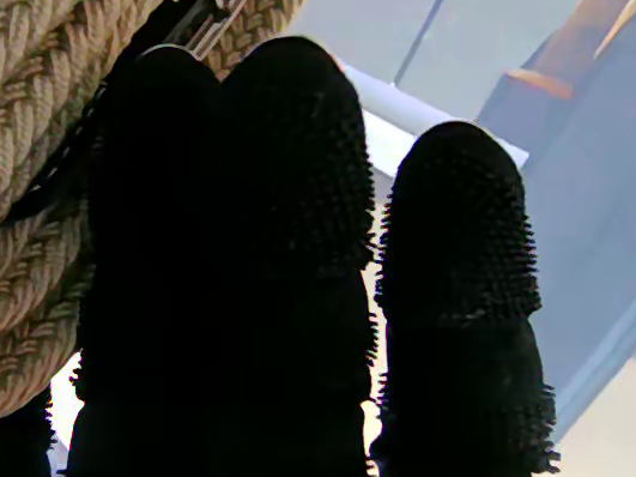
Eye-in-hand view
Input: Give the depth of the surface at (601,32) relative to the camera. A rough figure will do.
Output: 351 mm
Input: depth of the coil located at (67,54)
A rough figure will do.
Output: 89 mm
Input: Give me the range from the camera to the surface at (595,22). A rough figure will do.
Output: 351 mm
